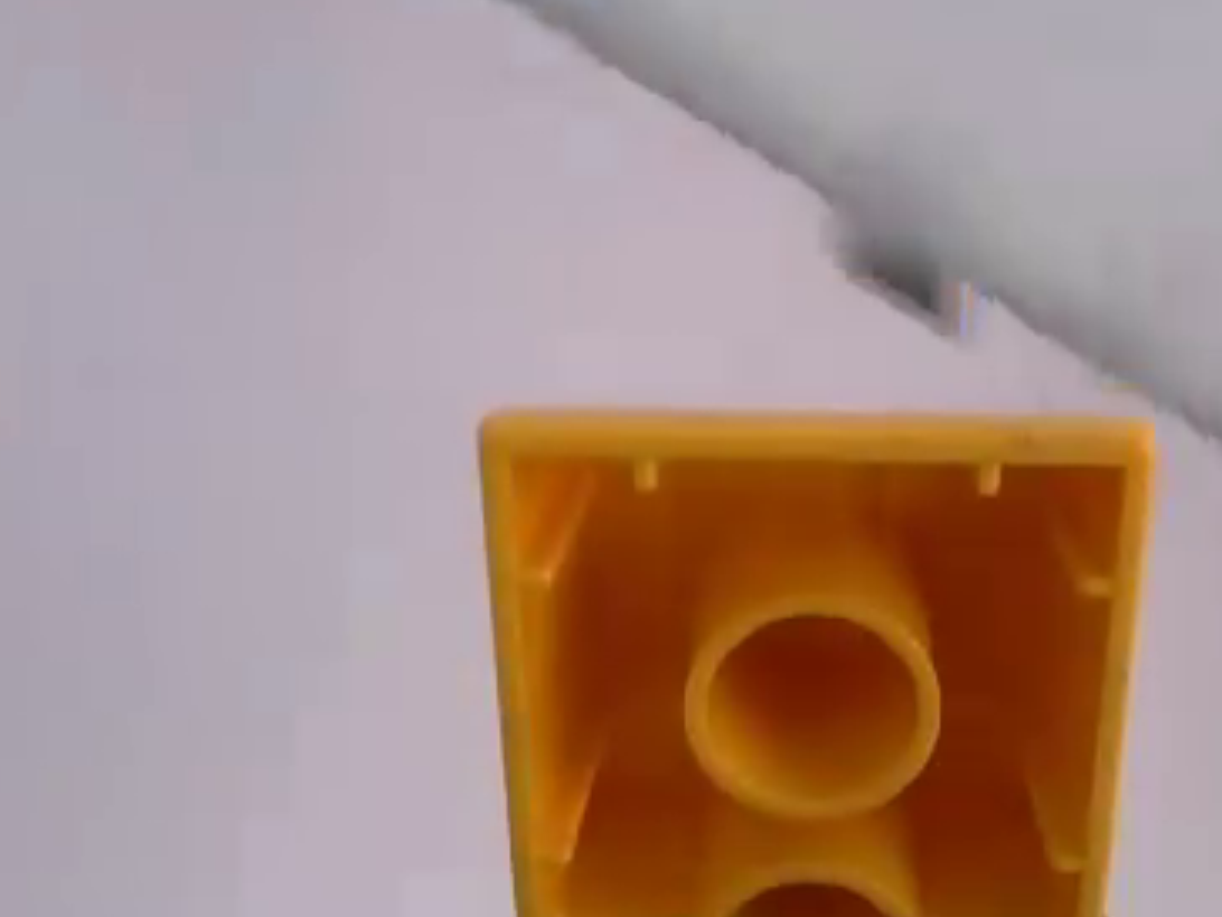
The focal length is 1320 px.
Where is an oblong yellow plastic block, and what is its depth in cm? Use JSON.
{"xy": [820, 851], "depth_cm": 7.2}
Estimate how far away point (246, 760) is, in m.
0.279
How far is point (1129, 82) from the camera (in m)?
0.467
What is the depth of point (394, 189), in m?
0.352
